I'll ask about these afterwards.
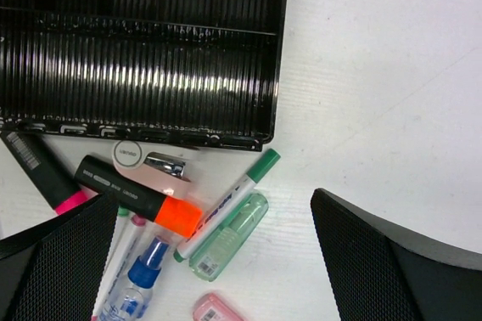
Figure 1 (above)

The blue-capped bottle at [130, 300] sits 0.262 metres from the camera.
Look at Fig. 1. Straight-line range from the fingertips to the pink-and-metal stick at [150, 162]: 0.116 metres.
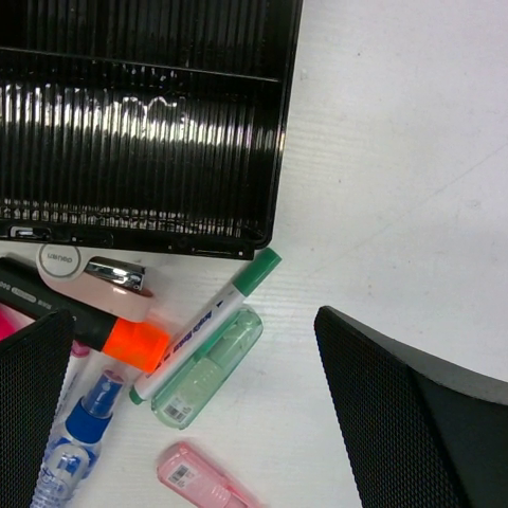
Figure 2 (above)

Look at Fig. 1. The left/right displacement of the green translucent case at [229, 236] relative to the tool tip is 0.011 metres to the right.
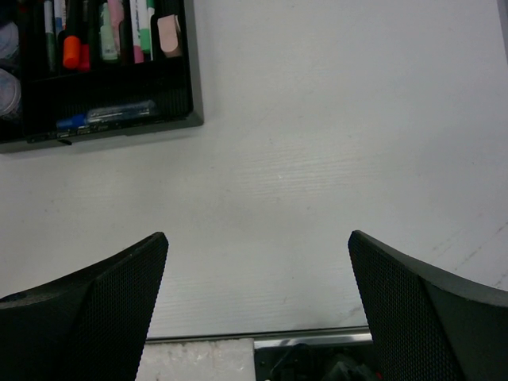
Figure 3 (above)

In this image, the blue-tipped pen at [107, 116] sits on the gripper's left.
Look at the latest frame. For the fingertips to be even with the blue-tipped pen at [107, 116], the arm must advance 0.243 metres.
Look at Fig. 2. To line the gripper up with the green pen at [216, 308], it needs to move 0.012 metres to the right.
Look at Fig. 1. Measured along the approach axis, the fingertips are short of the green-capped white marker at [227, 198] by 0.066 metres.
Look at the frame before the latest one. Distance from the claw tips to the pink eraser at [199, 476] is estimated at 0.160 metres.
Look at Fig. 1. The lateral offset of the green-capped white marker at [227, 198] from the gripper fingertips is 0.010 metres to the right.
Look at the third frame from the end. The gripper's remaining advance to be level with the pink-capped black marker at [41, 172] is 0.071 metres.
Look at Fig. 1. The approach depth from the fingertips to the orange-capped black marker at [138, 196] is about 0.060 metres.
